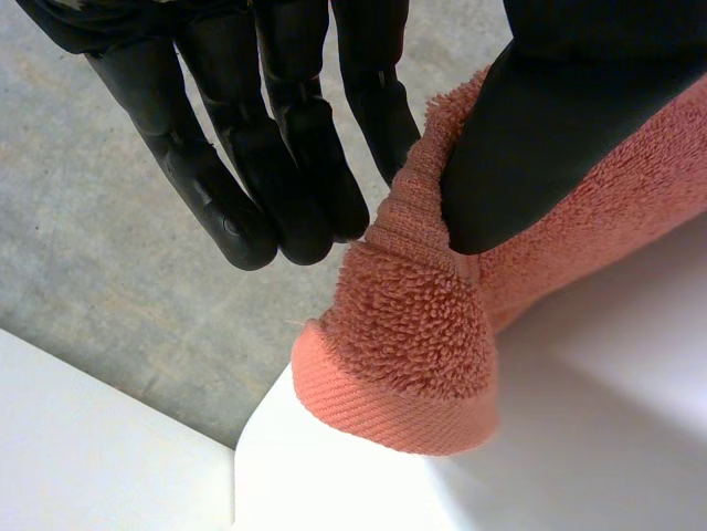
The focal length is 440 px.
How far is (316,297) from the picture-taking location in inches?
23.97

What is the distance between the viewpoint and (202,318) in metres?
0.57

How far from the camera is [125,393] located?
0.56 metres

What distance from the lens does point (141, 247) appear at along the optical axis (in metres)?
0.53

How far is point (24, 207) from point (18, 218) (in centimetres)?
1.5

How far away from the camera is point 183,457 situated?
20.06 inches

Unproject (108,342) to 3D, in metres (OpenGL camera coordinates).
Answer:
(-0.309, -0.092, -0.541)

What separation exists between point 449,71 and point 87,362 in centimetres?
61.4

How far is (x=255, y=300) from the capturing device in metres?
0.59

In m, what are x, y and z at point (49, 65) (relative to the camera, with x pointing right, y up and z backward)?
(-0.336, 0.224, -0.473)

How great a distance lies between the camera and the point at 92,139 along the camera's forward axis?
49.7 cm

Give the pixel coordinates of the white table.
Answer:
(586, 444)

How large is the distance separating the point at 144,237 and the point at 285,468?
320mm

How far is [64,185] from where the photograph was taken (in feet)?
1.63

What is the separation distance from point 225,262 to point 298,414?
21.5 cm
